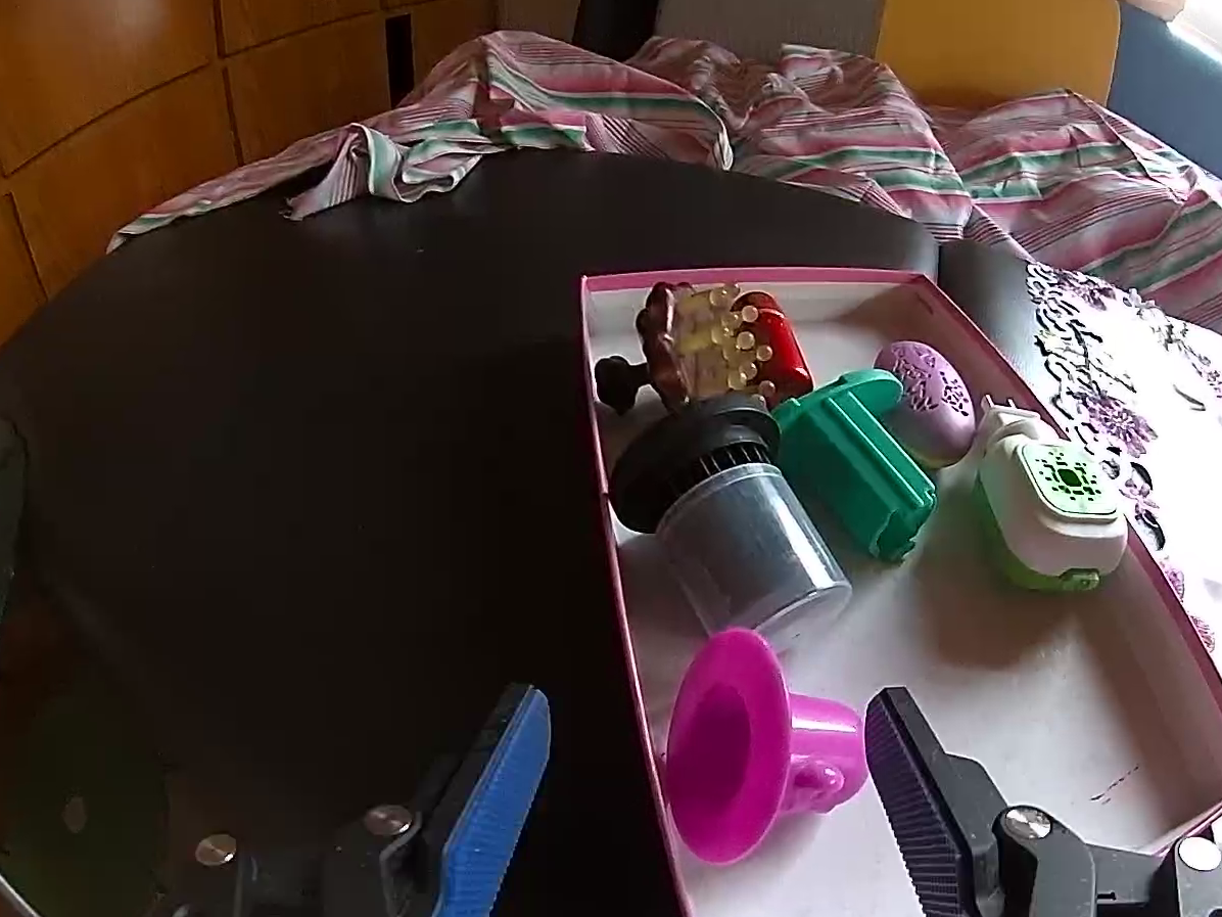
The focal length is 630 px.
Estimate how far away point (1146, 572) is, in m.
0.192
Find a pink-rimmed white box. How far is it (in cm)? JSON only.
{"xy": [1098, 711], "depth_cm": 18.1}
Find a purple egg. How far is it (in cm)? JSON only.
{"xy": [934, 420], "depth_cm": 23.3}
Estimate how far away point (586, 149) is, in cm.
51.5
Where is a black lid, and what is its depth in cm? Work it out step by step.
Pixel: (712, 434)
Edge pixels: (611, 502), (766, 409)
Apparent size = √((766 - 611)² + (502 - 409)²) = 181 px
Physical size ≈ 5.4 cm
Distance = focal length × physical size / apparent size = 630 × 5.4 / 181 = 18.8 cm
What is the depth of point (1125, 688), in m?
0.187
